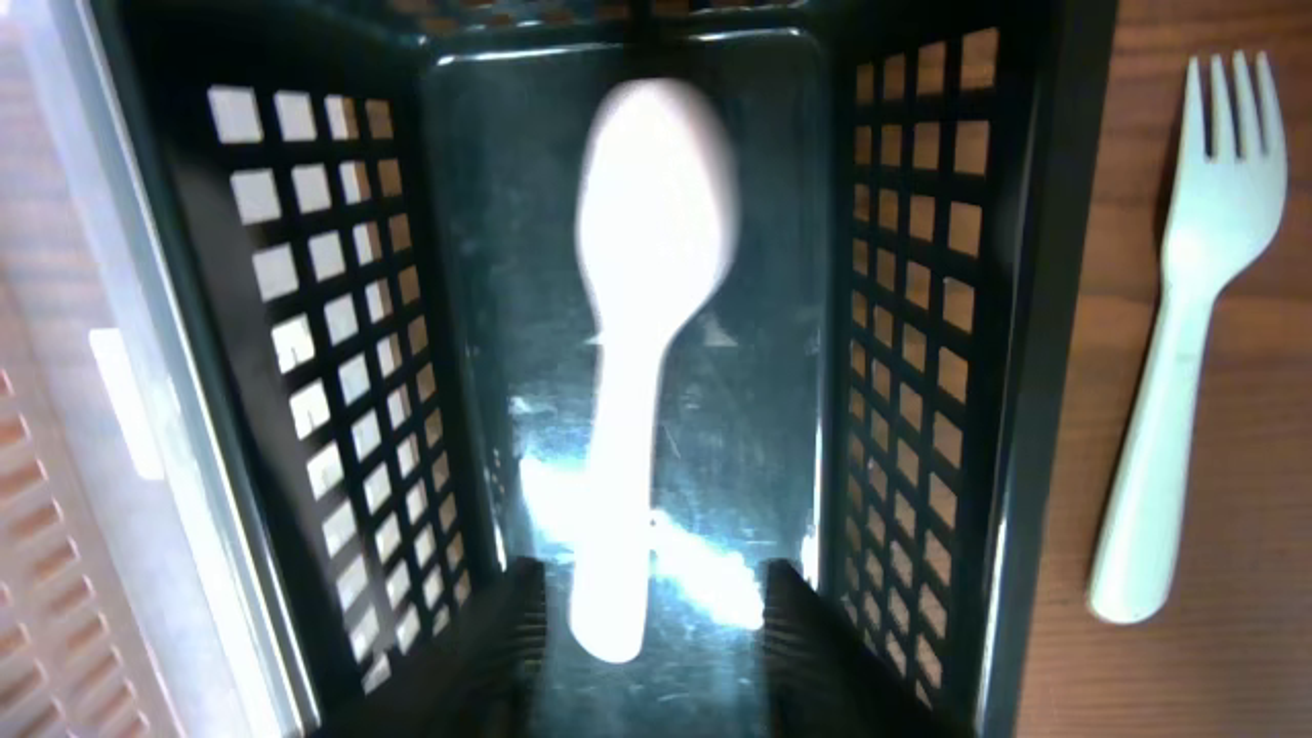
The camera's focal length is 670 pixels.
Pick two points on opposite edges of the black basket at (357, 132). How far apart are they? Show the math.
Actual span: about 12.3 cm
Edges: (199, 366), (1062, 366)
Span in pixels = 1062 - 199 = 863 px
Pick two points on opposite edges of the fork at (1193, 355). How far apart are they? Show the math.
Actual span: about 15.3 cm
Edges: (1143, 619), (1248, 70)
Span in pixels = sqrt((1248 - 1143)^2 + (619 - 70)^2) = 559 px
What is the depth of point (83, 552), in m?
0.199
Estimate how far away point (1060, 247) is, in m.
0.089
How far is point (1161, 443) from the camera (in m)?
0.185
